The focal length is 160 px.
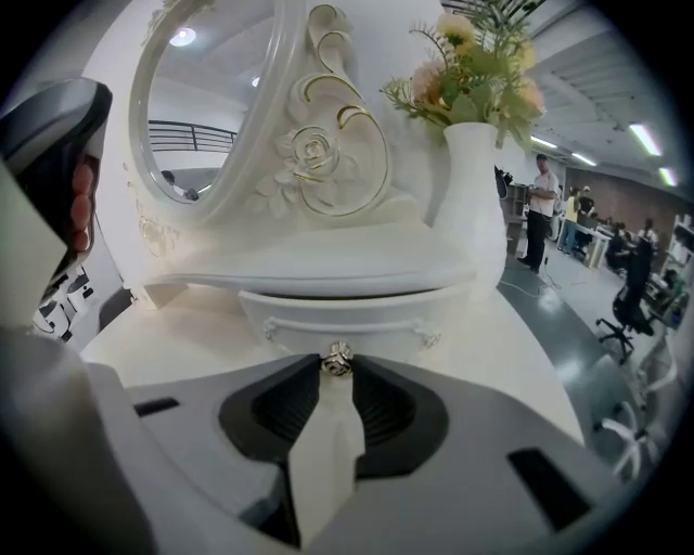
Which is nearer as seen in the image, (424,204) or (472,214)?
(472,214)

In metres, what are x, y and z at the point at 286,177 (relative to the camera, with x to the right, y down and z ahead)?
(-0.073, -0.128, 0.188)

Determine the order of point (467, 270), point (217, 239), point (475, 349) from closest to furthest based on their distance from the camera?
point (467, 270)
point (475, 349)
point (217, 239)

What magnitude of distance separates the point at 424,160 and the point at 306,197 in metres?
0.160

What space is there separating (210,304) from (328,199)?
0.966ft

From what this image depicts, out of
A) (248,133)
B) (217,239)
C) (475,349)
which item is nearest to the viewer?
(475,349)

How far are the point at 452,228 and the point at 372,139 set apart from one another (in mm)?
134

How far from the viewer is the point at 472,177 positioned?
132 mm

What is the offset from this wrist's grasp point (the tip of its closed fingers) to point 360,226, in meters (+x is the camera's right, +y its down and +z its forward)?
(0.029, -0.119, 0.103)

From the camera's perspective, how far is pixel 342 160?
169 millimetres

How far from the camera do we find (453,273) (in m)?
0.093

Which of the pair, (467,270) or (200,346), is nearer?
(467,270)

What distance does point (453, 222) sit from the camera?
0.158 metres

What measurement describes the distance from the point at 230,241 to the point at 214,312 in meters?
0.133

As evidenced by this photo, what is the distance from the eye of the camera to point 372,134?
0.149 metres

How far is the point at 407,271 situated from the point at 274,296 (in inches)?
3.93

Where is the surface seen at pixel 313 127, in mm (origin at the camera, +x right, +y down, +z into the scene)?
(-34, -173, 151)

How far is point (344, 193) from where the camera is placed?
192 millimetres

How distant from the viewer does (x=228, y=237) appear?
0.263 m

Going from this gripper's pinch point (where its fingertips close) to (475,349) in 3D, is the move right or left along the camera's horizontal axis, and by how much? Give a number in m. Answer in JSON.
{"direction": "right", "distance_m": 0.144}

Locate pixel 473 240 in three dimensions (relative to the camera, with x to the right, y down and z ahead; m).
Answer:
(0.141, -0.039, 0.149)

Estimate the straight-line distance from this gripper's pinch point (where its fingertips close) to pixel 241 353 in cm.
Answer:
14.1

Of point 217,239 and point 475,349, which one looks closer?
point 475,349

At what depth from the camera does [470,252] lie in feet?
0.503

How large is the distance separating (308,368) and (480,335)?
7.19 inches

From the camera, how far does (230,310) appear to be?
24.7cm

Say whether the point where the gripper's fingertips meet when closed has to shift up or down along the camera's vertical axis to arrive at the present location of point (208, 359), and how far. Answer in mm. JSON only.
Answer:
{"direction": "down", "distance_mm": 54}
